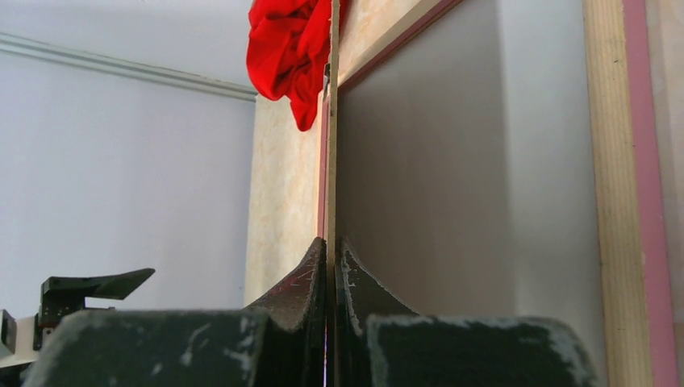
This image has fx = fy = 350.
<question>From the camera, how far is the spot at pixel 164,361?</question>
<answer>3.0 centimeters</answer>
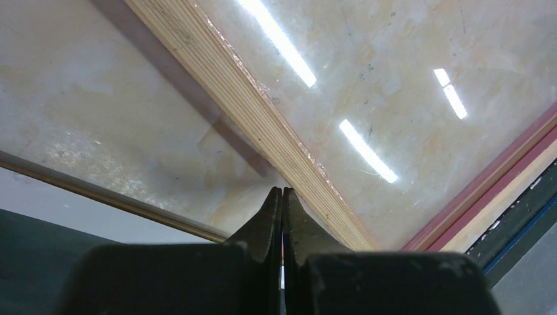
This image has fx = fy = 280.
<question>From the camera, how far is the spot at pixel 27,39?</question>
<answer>9.2 centimeters</answer>
